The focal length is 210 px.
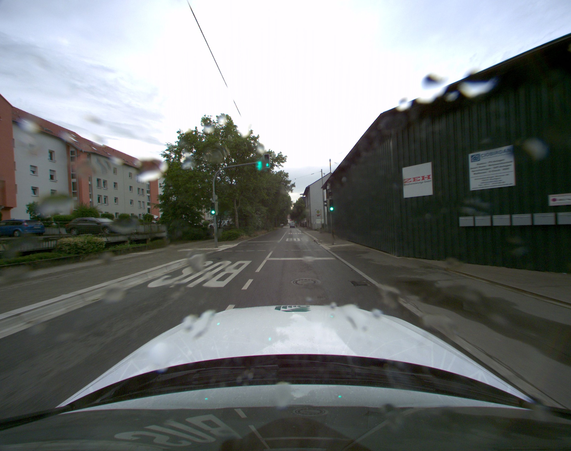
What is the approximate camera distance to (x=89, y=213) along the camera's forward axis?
72.5 ft

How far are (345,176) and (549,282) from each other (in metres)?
12.8

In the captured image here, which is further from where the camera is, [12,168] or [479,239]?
[12,168]

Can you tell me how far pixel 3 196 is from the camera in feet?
77.6

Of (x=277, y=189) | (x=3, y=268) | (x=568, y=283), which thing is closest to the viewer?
(x=568, y=283)

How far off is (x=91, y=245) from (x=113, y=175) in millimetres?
33864

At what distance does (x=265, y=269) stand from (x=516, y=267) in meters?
7.78

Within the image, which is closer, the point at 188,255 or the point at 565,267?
the point at 565,267

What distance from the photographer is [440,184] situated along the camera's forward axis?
25.4 ft

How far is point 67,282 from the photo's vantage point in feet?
19.5

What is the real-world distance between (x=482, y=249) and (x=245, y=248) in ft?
40.4

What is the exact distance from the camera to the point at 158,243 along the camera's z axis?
1854cm

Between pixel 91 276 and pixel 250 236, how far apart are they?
1872 centimetres

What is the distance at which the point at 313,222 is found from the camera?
50.2 m

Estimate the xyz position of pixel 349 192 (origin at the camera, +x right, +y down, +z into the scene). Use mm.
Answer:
(4439, -2331, 15862)

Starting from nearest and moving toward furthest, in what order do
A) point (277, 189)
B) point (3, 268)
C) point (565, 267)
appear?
point (565, 267), point (3, 268), point (277, 189)

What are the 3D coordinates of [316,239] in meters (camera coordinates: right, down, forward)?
(2.54, 1.40, 20.25)

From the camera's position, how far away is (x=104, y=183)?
119ft

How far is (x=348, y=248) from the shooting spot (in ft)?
40.7

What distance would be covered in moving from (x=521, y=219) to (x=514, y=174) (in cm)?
136

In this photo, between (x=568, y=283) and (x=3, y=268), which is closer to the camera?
(x=568, y=283)

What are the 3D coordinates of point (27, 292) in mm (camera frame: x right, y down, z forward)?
(-6137, 1590, 5001)

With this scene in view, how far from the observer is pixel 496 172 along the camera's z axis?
21.9 feet
